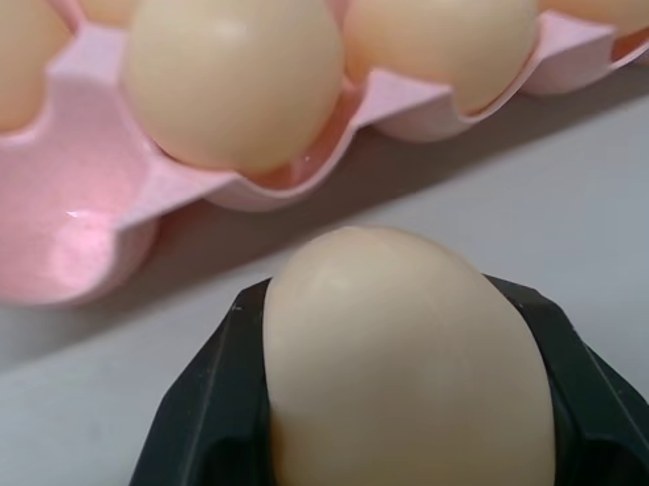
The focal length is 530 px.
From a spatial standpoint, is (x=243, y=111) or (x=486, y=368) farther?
(x=243, y=111)

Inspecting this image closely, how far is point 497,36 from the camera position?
0.327 feet

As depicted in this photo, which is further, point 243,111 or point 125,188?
point 125,188

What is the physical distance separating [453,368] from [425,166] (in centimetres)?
8.1

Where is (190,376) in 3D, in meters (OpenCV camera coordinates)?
(-0.019, 0.019, 0.073)

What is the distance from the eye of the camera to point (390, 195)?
0.127 metres

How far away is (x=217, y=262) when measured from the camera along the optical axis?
4.50 inches

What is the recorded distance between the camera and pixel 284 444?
0.209 ft

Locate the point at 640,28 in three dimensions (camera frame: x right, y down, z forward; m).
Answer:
(0.073, -0.050, 0.120)

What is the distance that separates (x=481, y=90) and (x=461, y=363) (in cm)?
6.4

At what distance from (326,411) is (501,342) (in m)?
0.024

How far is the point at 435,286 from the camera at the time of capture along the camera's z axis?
0.223 ft

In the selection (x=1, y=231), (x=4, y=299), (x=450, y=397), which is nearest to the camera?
(x=450, y=397)

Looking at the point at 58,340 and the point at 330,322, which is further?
the point at 58,340

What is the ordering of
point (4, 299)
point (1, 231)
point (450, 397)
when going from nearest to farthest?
point (450, 397)
point (4, 299)
point (1, 231)

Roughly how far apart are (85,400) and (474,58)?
97mm

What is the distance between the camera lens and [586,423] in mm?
60

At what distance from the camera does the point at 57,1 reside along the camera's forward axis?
119 millimetres

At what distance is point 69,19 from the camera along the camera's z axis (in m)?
0.118

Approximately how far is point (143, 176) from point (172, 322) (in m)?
0.030

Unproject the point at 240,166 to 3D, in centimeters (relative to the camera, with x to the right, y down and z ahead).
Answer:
(-1.4, -1.3, 8.9)

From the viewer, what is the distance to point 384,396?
0.200ft

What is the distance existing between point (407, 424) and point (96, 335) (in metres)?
0.071
